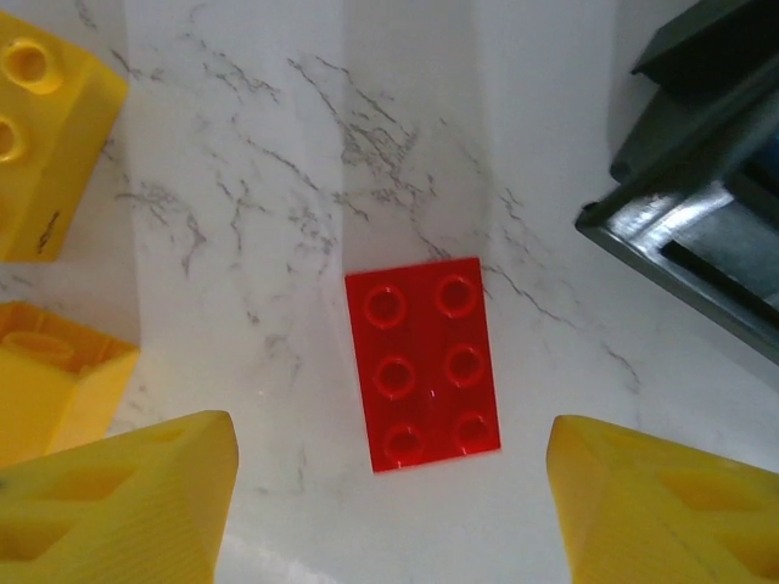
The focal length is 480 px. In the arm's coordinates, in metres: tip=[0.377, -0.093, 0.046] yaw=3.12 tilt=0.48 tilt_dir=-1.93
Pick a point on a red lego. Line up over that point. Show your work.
Red lego: at (418, 315)
Spot straight below the gripper: (382, 415)
Gap right in the picture ~ 0.009 m
Gap up in the picture ~ 0.022 m
Picture right, in the arm's axes = (cos(yaw), sin(yaw)) = (cos(3.12), sin(3.12)) = (-1.000, 0.022)
Picture up, in the arm's axes = (-sin(yaw), cos(yaw)) = (-0.022, -1.000)
Move = gap right * picture right + gap up * picture up = 0.009 * (-1.000, 0.022) + 0.022 * (-0.022, -1.000) = (-0.009, -0.022) m
Target = tip + move = (0.377, -0.093) + (-0.009, -0.022) = (0.368, -0.115) m
Distance to move = sqrt((-0.009)**2 + (-0.022)**2) = 0.024 m
Lined up already (within 0.02 m)? 0.024 >= 0.02, so no
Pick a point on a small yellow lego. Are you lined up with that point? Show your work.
Small yellow lego: at (66, 371)
Spot straight below the gripper: (382, 415)
Gap right in the picture ~ -0.063 m
Gap up in the picture ~ 0.013 m
Picture right, in the arm's axes = (cos(yaw), sin(yaw)) = (cos(3.12), sin(3.12)) = (-1.000, 0.022)
Picture up, in the arm's axes = (-sin(yaw), cos(yaw)) = (-0.022, -1.000)
Move = gap right * picture right + gap up * picture up = -0.063 * (-1.000, 0.022) + 0.013 * (-0.022, -1.000) = (0.063, -0.014) m
Target = tip + move = (0.377, -0.093) + (0.063, -0.014) = (0.440, -0.107) m
Distance to move = sqrt(0.063**2 + (-0.014)**2) = 0.065 m
Lined up (within 0.02 m)? 0.065 >= 0.02, so no
